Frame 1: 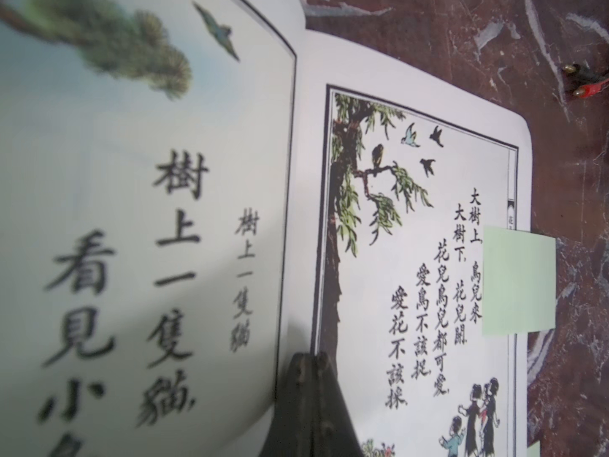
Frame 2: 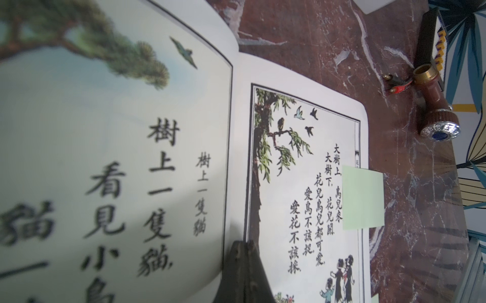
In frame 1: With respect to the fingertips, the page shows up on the right side of the frame.
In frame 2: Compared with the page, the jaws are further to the right in the image.
